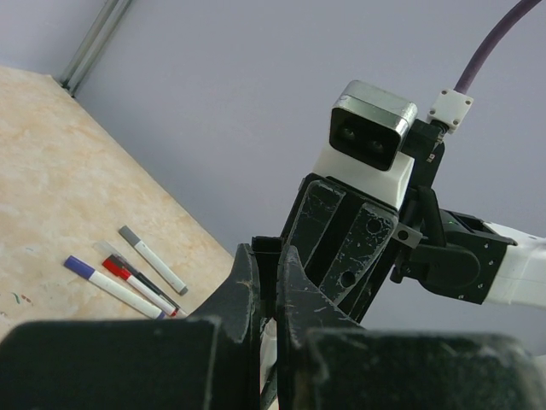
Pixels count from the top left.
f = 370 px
Query: Which of the spot at (407,243) and the spot at (393,279) is at the greater distance from the camera?
A: the spot at (407,243) B: the spot at (393,279)
Result: B: the spot at (393,279)
Query: does the spot at (262,114) sit closer to the lens than the spot at (237,279) does
A: No B: Yes
Result: A: No
Query: Need depth of the spot at (166,213) from the camera.
A: 62 cm B: 172 cm C: 87 cm D: 122 cm
Result: A: 62 cm
Query: Distance from camera: which is greater, the spot at (113,56) or the spot at (470,49)?
A: the spot at (470,49) B: the spot at (113,56)
Result: B: the spot at (113,56)
